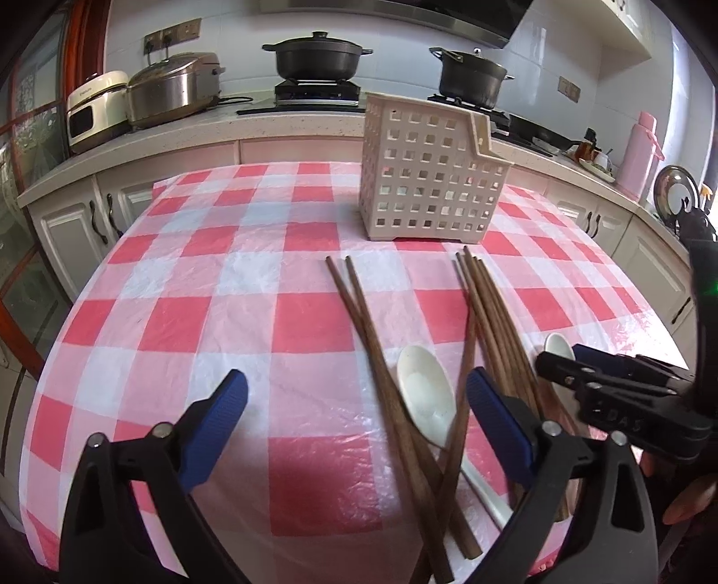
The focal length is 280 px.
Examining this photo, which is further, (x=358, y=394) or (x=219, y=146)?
(x=219, y=146)

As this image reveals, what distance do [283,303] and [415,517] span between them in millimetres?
172

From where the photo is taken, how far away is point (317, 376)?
0.547ft

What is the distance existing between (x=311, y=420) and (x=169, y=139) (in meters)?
0.532

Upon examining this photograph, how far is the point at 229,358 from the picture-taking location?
0.168 metres

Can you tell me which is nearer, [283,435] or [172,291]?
[283,435]

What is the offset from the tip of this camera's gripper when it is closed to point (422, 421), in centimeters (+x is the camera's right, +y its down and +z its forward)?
(3.6, 3.5, 0.9)

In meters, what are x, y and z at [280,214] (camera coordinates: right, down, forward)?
(-0.091, -0.096, 0.311)

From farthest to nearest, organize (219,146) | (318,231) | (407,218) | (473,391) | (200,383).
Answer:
(219,146) → (318,231) → (407,218) → (200,383) → (473,391)

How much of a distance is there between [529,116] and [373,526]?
1479mm

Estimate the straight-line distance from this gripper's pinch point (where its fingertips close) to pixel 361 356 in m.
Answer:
0.050

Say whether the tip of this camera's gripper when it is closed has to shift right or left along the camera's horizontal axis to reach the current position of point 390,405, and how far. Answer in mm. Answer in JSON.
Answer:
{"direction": "right", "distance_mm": 19}

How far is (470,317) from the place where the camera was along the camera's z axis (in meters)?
0.210

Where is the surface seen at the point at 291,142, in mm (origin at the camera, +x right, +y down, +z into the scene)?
(-120, -277, 438)

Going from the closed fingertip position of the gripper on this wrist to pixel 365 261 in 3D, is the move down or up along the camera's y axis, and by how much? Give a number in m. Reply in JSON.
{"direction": "up", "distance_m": 0.067}

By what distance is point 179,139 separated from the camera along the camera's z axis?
1.222 ft

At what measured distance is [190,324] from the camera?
18.3cm

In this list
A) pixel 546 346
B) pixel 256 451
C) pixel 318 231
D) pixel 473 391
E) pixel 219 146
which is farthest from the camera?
pixel 219 146

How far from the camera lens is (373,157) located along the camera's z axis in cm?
23.6

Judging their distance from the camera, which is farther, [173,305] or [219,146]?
[219,146]

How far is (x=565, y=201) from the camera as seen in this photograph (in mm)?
606

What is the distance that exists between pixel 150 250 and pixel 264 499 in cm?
27.9

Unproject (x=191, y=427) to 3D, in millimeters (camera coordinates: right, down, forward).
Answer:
(-53, 42, 70)

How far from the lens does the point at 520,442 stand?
0.213 feet

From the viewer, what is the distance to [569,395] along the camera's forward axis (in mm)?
150

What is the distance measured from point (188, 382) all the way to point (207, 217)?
230 mm

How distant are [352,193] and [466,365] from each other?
0.285 meters
